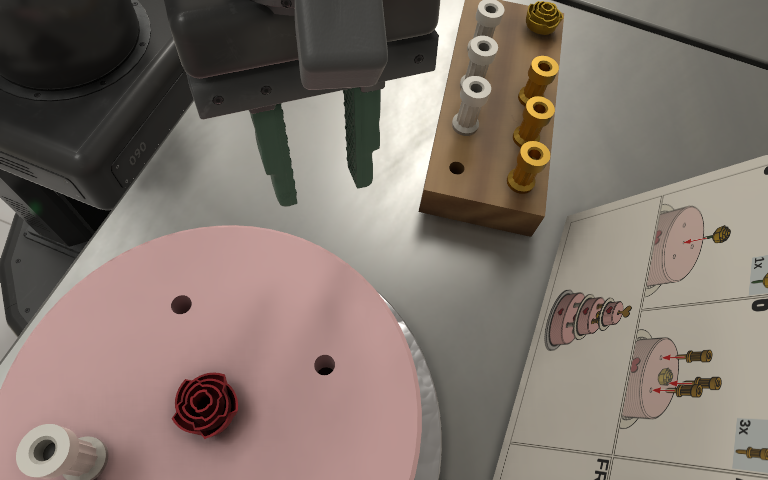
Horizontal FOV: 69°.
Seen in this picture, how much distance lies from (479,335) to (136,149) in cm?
37.9

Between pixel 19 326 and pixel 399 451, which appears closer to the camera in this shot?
pixel 399 451

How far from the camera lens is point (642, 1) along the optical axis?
0.653 m

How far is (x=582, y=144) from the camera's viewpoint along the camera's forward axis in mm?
551

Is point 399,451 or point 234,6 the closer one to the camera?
point 234,6

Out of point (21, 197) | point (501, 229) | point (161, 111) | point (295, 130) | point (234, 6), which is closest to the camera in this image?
point (234, 6)

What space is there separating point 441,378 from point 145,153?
376 millimetres

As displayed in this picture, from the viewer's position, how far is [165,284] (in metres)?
0.360

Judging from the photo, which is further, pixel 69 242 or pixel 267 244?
pixel 69 242

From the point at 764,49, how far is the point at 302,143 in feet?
1.750

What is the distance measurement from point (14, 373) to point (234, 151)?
0.860ft

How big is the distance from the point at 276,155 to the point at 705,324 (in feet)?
0.889

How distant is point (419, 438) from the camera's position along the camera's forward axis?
0.330 m

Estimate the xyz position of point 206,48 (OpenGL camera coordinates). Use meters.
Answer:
(-0.069, 0.074, -0.216)

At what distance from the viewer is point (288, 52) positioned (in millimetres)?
229

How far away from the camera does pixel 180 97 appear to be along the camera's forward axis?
595mm

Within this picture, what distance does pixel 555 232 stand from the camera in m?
0.504

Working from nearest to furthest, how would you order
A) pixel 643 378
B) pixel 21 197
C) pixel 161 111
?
pixel 643 378
pixel 161 111
pixel 21 197

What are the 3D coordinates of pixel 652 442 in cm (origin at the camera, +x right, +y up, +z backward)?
(15.5, -11.7, -32.0)

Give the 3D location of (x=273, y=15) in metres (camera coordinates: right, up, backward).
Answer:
(-0.043, 0.087, -0.215)

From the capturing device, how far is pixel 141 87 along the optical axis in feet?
1.782

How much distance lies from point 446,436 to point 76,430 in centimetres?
24.7

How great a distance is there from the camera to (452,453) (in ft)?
1.354
